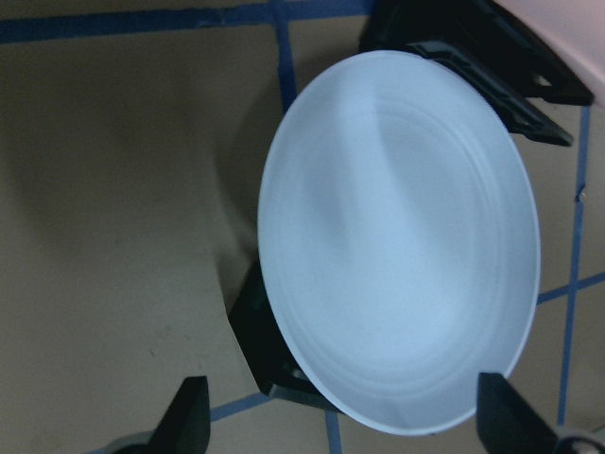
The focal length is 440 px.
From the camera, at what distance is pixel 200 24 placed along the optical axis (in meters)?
0.223

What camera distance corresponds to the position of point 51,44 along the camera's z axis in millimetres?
202

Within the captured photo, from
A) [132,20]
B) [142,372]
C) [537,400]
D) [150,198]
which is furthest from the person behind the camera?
[537,400]

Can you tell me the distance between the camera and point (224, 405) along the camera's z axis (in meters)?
0.280

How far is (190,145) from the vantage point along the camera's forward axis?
23.5cm

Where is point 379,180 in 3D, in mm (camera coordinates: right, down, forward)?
(44, -28, 262)

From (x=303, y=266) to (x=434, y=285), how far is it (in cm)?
9.5

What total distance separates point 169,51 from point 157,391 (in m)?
0.192

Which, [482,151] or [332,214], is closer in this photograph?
[332,214]

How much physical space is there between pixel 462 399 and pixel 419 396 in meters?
0.026

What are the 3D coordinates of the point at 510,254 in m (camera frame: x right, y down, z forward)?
(0.133, 0.019, 0.285)

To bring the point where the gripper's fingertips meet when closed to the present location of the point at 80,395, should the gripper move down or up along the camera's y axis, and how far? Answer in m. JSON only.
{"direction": "down", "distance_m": 0.037}

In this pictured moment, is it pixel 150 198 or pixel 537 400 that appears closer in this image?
pixel 150 198

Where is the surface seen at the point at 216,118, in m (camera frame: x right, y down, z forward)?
(-0.049, -0.058, 0.236)

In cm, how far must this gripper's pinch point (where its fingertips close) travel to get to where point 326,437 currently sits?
18.4

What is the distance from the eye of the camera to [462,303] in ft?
0.943

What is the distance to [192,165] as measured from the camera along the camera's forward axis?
238 millimetres

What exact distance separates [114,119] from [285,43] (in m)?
0.099

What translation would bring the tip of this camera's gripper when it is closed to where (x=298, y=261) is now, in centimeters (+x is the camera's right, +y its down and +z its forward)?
(-1.7, -3.8, 9.0)

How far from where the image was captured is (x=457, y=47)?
9.42 inches

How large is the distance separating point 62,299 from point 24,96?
0.336 feet

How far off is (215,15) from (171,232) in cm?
11.6

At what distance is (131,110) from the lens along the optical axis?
22.1 cm

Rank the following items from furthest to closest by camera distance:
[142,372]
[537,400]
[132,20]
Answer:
[537,400], [142,372], [132,20]

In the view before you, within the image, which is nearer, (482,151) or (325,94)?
(325,94)

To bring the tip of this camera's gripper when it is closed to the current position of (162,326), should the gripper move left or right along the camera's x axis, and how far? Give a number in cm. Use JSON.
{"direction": "left", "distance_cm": 9.5}

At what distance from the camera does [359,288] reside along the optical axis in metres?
0.266
